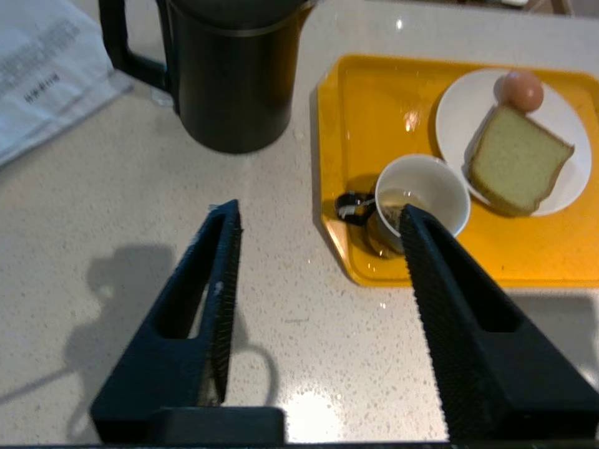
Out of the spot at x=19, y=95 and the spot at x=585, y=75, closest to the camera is the spot at x=19, y=95.
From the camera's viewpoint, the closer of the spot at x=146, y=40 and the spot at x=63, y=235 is the spot at x=63, y=235.
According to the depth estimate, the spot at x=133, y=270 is 408 millimetres from the camera.
